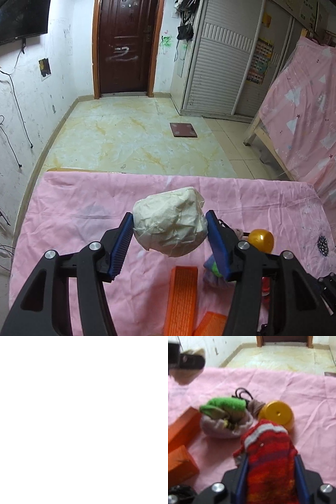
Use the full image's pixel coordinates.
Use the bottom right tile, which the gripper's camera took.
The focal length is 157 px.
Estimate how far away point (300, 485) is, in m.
0.089
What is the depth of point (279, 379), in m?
0.243
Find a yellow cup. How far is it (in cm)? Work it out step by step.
Location: (276, 414)
Endpoints: (262, 407), (294, 421)
Size in pixels = √((294 − 262)² + (421 − 407)²) = 35 px
Physical size ≈ 3.7 cm
Depth = focal length × physical size ÷ size in pixels = 157 × 3.7 ÷ 35 = 16.6 cm
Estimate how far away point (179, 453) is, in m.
0.138
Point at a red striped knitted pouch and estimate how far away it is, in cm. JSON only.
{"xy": [268, 472], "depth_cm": 9.9}
